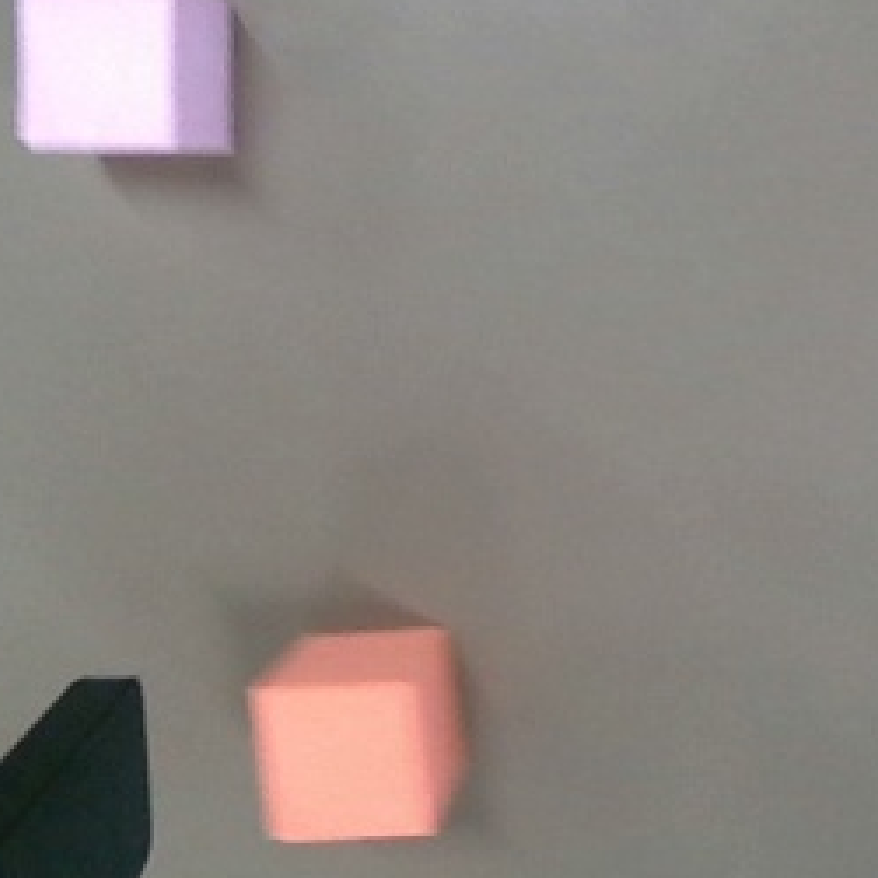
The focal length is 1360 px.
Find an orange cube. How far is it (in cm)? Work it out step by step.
Position in the image: (355, 732)
Endpoints: (350, 633), (369, 842)
Span in pixels = √((369 − 350)² + (842 − 633)²) = 210 px
Real span ≈ 8.2 cm
Depth = focal length × real span / span in pixels = 1360 × 8.2 / 210 = 53.1 cm
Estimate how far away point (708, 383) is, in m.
0.553
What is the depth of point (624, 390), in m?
0.556
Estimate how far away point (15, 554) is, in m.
0.582
